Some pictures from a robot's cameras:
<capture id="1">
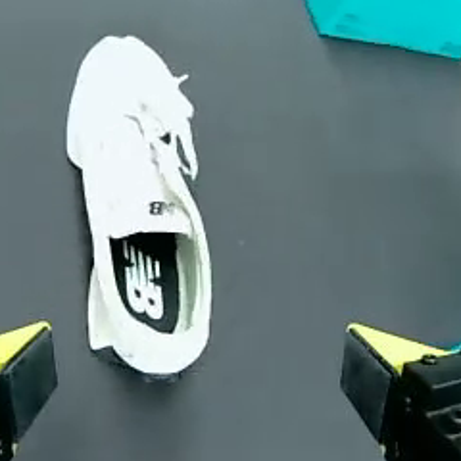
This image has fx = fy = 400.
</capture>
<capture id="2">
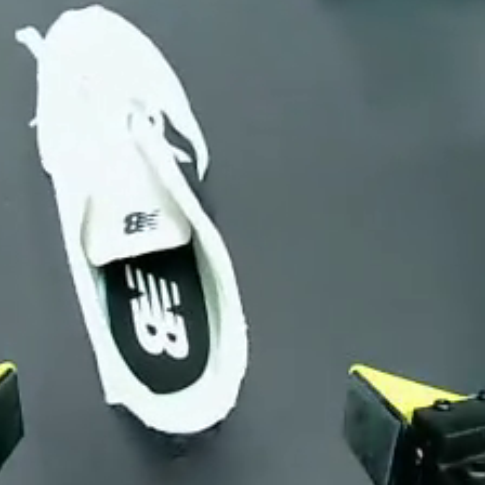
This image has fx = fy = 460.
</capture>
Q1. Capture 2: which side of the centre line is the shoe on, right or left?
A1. left

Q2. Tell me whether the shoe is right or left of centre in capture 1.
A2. left

